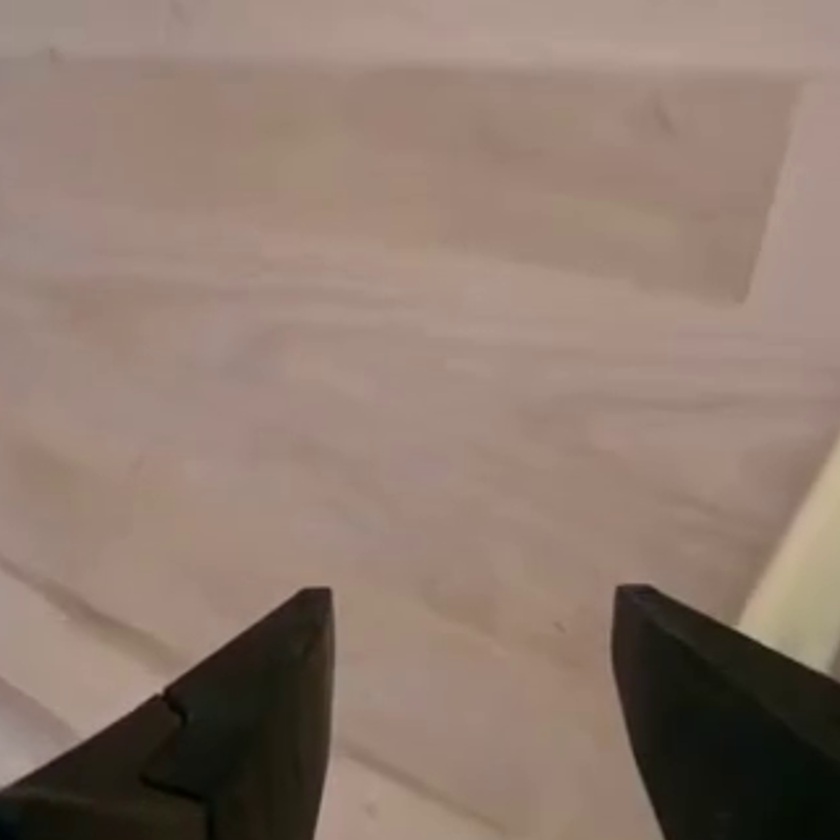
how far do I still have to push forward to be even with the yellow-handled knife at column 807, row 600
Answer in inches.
2.5 in
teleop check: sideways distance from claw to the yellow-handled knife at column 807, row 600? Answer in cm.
right 7.9 cm
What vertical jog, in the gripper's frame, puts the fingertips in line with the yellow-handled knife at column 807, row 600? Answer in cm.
down 3.2 cm
